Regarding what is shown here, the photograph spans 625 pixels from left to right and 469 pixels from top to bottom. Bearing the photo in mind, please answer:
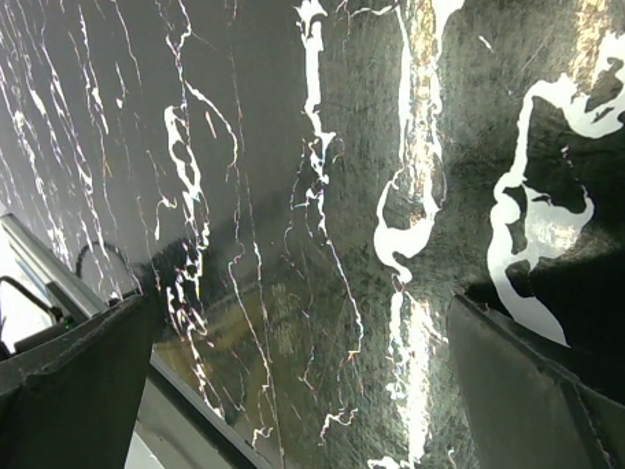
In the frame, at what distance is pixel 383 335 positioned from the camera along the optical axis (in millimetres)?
182

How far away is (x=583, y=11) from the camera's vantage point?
0.101m

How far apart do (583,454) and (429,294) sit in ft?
0.266

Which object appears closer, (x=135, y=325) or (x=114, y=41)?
(x=135, y=325)

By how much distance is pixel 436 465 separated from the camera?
18.6 cm

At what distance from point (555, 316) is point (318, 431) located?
0.146m

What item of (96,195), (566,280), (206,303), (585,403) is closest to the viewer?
(585,403)

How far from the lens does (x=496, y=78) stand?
0.119 meters

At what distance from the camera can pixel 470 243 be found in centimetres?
14.0

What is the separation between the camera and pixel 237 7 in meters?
0.178

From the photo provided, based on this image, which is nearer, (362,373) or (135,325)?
(135,325)

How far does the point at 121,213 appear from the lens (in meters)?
0.344

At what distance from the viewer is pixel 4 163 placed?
0.584m

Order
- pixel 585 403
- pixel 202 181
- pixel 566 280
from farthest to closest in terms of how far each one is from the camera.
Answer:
pixel 202 181, pixel 566 280, pixel 585 403

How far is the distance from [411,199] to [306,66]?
0.172 feet

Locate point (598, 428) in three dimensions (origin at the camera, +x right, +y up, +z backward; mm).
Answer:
(40, -27, -75)

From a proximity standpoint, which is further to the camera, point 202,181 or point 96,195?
point 96,195

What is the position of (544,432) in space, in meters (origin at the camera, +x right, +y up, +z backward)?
(0.040, -0.034, -0.091)

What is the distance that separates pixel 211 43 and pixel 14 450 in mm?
157

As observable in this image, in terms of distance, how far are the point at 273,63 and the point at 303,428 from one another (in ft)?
0.556

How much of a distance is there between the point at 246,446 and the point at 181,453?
0.130 m

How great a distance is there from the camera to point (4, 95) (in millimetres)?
469

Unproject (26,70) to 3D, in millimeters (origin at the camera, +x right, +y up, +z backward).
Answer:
(-210, 120, -389)
